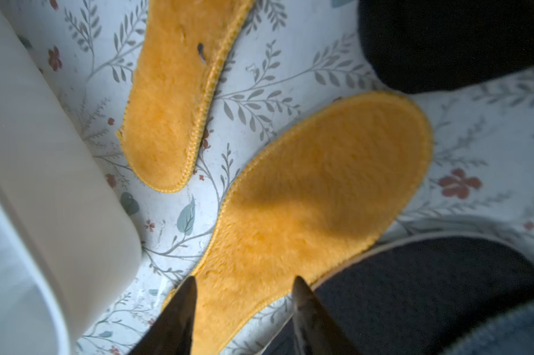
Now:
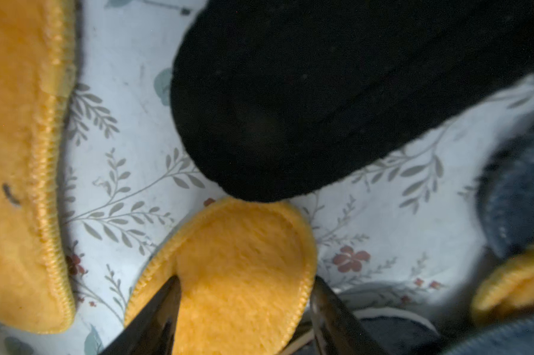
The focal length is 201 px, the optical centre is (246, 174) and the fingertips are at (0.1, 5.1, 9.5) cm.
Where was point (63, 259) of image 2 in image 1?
[204, 123]
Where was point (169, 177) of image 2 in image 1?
[311, 71]
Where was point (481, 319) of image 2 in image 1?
out of view
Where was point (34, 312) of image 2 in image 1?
[163, 166]
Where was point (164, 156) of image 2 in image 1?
[315, 52]
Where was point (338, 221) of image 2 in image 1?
[459, 140]
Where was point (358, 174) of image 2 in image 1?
[497, 94]
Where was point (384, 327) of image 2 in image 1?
[480, 255]
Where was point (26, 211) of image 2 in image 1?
[205, 69]
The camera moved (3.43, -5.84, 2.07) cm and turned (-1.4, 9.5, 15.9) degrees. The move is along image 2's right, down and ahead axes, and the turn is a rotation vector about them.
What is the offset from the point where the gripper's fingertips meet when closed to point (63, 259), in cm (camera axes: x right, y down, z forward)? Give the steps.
Same point in image 1: (204, 123)
Lens distortion: small
Corrected for the turn = (204, 123) rotated by (1.4, -9.5, -15.9) degrees = (153, 134)
Parallax in y = 134 − 259 = -125 px
Pixels from centre = 134 − 174 = -40 px
Depth = (focal length × move down − pixels from centre × move ahead) / parallax = (201 × (-5.84) − (-40) × 2.07) / (-125) = (-1173.84 − (-82.8)) / (-125) = -1091.04 / (-125) = 8.7 cm
Right of the camera ≈ -8.0 cm
Down from the camera ≈ 3.5 cm
Offset = (right, down, depth) − fingertips = (-8.0, 3.5, 8.7) − (0.1, 5.1, 9.5) = (-8.1, -1.6, -0.8) cm
Would closing now pinch that exact spot? no
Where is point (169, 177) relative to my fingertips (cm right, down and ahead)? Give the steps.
Same point in image 1: (311, 71)
Lens distortion: small, but non-square pixels can throw off triangulation
Estimated depth ≈ 8.5 cm
Right of the camera = (x − centre x) × depth / focal length = (169 − 246) × 8.5 / 201 = -3.3 cm
Down from the camera = (y − centre y) × depth / focal length = (177 − 174) × 8.5 / 201 = 0.1 cm
Offset = (right, down, depth) − fingertips = (-3.3, 0.1, 8.5) − (0.1, 5.1, 9.5) = (-3.4, -5.0, -1.0) cm
Would closing now pinch that exact spot? no
